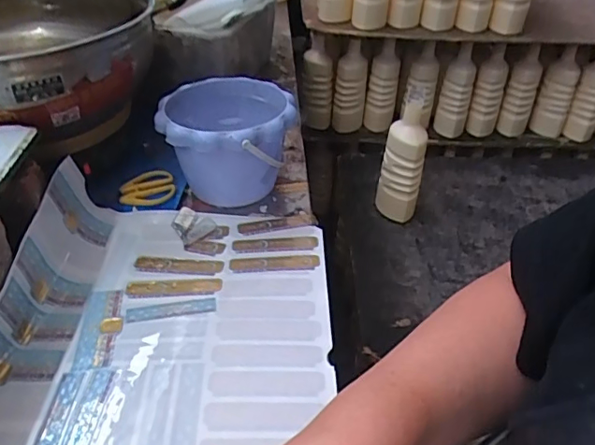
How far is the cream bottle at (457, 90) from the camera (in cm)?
131.9
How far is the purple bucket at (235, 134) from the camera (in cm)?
61.2
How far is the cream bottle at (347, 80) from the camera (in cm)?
126.5
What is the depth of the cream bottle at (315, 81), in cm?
126.3
